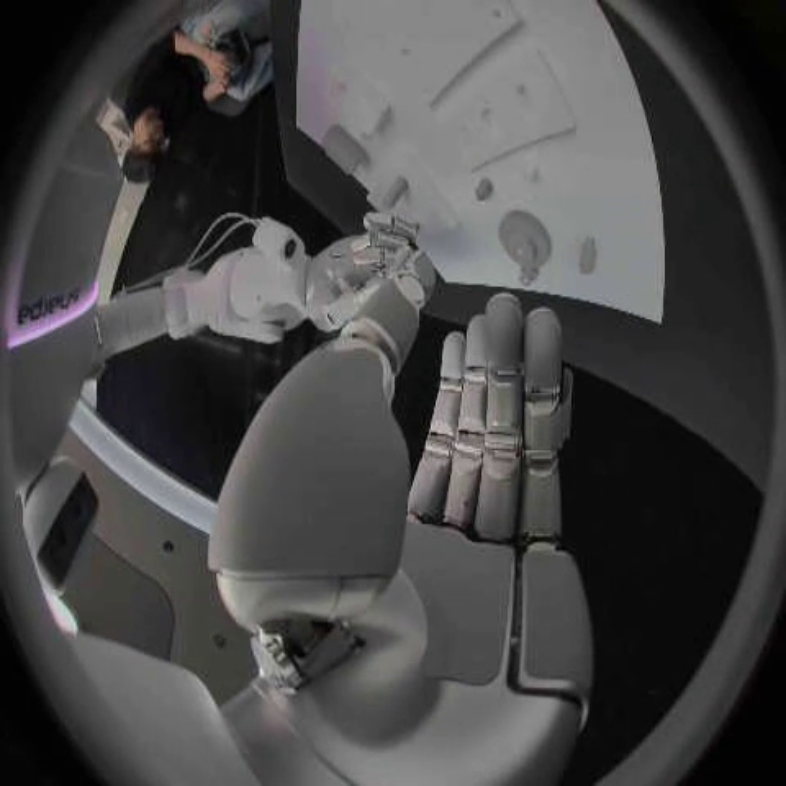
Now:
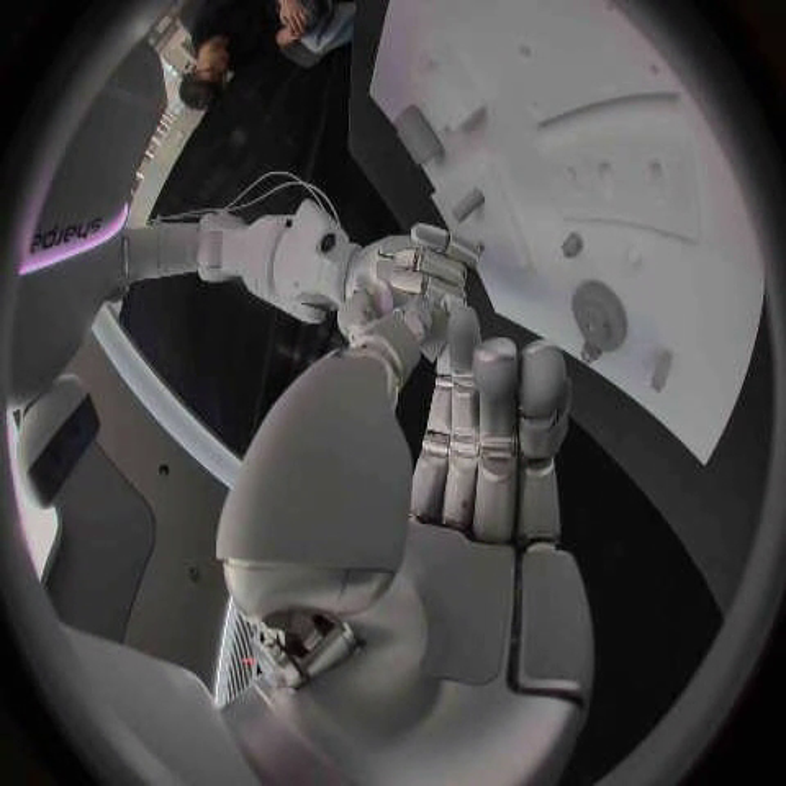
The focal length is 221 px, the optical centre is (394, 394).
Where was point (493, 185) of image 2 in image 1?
[412, 168]
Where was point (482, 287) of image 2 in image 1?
[429, 261]
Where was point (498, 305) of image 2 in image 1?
[446, 273]
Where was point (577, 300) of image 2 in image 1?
[502, 235]
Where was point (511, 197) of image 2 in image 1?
[427, 172]
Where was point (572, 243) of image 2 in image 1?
[483, 188]
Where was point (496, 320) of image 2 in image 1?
[447, 288]
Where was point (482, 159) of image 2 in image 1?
[397, 150]
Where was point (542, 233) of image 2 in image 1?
[459, 191]
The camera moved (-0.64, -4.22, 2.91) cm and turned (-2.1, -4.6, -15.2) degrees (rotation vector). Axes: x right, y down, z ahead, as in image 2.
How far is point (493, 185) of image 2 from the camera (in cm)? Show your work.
Match in image 1: (412, 168)
Lens distortion: too large to triangulate
Depth by eye ≈ 18.4 cm
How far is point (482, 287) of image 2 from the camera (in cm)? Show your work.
Match in image 1: (429, 261)
Lens distortion: too large to triangulate
Depth by eye ≈ 41.3 cm
